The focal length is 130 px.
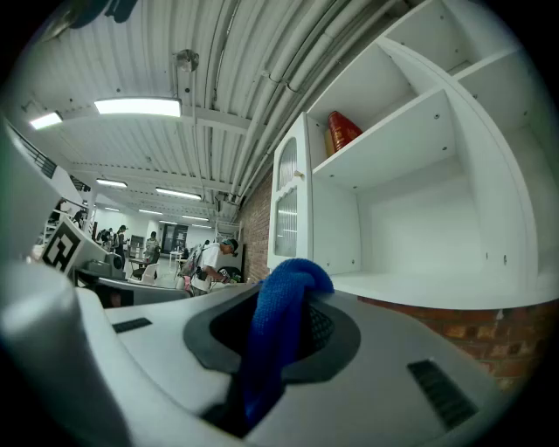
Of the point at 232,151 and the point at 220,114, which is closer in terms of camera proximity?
the point at 220,114

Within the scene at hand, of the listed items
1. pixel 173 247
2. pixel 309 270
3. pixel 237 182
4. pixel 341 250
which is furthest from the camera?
pixel 173 247

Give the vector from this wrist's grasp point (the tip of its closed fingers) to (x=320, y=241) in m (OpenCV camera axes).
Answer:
(0.128, 0.008, 0.256)

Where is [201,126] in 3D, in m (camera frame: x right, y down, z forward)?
(-1.105, -1.350, 1.493)

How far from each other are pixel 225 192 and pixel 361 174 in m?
3.313

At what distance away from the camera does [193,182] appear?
9.363 feet

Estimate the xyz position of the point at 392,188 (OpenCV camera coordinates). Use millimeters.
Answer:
(385, -108, 356)

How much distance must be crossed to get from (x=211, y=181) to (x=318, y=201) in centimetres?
330.5

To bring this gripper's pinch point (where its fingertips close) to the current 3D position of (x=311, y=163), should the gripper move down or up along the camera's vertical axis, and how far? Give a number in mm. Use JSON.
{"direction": "up", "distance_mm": 240}

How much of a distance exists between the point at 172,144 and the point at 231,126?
4.580 feet

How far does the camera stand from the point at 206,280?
1.330 m

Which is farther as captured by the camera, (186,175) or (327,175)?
(186,175)

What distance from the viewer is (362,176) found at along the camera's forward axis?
0.372 m

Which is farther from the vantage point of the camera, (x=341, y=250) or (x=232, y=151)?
(x=232, y=151)

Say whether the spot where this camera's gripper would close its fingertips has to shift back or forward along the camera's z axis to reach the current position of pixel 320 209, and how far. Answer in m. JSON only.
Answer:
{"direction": "forward", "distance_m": 0.280}

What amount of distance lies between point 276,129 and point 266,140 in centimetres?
18.6

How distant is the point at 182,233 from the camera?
340.7cm

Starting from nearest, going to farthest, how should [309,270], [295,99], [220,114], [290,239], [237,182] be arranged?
[309,270] < [290,239] < [295,99] < [220,114] < [237,182]

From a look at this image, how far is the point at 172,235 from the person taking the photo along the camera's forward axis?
10.698 ft

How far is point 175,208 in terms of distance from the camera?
3421 mm

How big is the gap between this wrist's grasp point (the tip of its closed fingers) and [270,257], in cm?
48.1

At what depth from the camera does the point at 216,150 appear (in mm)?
2043

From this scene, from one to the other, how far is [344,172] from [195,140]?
2.182 m

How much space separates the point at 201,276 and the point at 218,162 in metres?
2.103

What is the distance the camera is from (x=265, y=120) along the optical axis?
1440mm

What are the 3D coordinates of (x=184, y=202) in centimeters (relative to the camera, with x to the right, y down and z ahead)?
(-271.8, -52.5, 334.1)

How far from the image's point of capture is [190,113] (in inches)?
44.60
